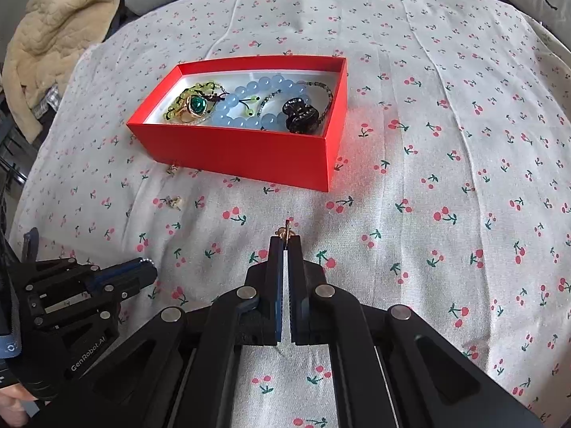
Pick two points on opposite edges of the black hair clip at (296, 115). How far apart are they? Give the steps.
Real span ~ 2.8 cm
Edge pixels: (283, 104), (315, 130)
Span in pixels = sqrt((315 - 283)**2 + (130 - 104)**2) = 41 px
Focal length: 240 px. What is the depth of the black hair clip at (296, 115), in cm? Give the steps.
Depth = focal length * real span / span in pixels = 240 * 2.8 / 41 = 16.4 cm
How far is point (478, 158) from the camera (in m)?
0.16
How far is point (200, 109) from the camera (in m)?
0.19
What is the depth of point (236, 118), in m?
0.17
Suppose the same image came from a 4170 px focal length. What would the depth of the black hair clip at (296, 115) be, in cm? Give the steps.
Depth = focal length * real span / span in pixels = 4170 * 2.8 / 41 = 284.8 cm
